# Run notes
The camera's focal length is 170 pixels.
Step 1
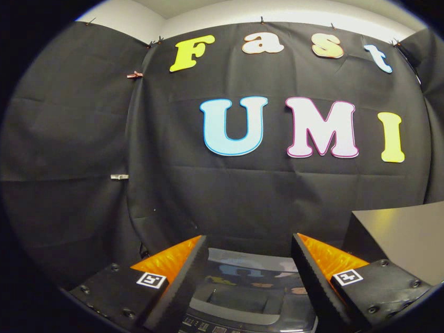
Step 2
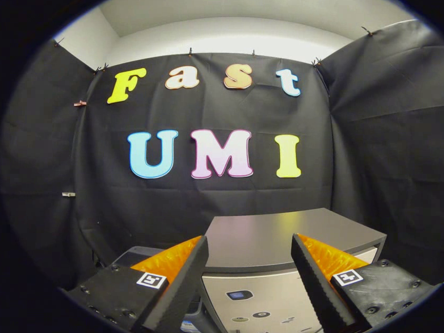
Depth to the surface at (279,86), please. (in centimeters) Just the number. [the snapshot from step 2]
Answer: 104.3
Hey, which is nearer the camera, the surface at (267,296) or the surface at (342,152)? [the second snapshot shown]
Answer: surface at (267,296)
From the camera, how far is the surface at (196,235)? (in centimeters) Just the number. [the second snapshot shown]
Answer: 92.2
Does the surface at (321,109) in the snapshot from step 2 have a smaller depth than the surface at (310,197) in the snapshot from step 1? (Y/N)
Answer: N
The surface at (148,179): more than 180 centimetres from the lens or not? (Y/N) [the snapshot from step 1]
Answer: N
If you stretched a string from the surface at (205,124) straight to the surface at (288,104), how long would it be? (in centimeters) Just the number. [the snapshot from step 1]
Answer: 40.9
